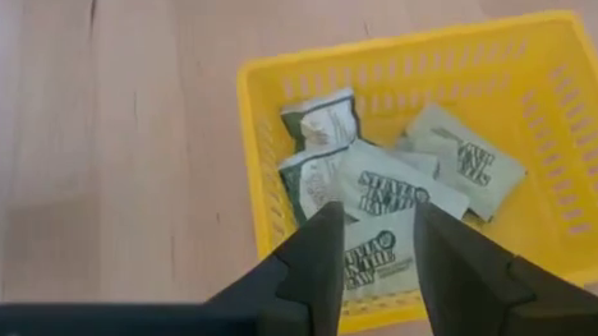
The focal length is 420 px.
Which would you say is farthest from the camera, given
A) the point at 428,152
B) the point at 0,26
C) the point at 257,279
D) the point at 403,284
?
the point at 0,26

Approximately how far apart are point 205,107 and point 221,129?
1.7 cm

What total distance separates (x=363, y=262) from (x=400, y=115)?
0.08 meters

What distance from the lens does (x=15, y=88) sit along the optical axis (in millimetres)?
253

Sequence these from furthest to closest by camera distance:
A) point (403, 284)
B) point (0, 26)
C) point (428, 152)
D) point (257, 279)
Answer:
point (0, 26)
point (428, 152)
point (403, 284)
point (257, 279)

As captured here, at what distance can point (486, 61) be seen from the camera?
19.0 centimetres

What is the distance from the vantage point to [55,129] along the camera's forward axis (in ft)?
0.79

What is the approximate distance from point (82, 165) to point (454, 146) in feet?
0.64

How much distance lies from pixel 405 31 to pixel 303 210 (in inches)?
5.18

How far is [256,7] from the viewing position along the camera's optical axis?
0.852 feet

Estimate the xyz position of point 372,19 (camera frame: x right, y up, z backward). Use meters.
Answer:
(0.045, 0.091, -0.248)

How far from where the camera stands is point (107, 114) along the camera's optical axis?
0.24 m

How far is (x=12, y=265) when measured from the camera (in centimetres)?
21.5

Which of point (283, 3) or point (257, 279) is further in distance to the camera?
point (283, 3)

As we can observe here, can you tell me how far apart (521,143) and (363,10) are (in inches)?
4.85

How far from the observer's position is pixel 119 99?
0.24 meters

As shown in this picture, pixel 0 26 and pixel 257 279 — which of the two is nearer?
pixel 257 279

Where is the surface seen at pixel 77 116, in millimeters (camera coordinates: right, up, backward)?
(-123, 29, -242)

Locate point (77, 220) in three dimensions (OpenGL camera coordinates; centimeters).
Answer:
(-11.2, -2.6, -22.0)

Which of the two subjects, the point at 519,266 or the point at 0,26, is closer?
the point at 519,266

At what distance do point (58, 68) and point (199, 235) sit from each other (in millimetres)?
139

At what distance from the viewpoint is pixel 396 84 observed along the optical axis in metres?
0.20

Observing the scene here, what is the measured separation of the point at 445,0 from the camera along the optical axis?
249 mm
